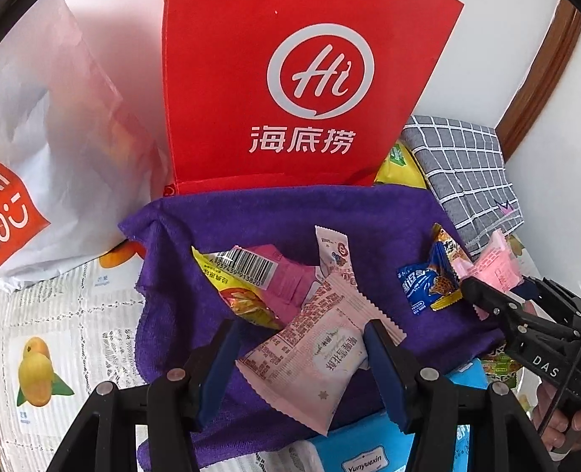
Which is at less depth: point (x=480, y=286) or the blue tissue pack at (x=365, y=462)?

The blue tissue pack at (x=365, y=462), by the look of it.

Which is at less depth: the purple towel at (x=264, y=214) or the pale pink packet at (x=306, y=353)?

The pale pink packet, by the look of it.

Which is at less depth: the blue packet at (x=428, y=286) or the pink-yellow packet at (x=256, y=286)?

The pink-yellow packet, by the look of it.

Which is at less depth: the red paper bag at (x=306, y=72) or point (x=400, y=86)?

The red paper bag at (x=306, y=72), by the look of it.

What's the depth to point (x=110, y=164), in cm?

Looks like 15.4 cm.

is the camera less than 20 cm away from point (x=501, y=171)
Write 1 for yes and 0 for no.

0

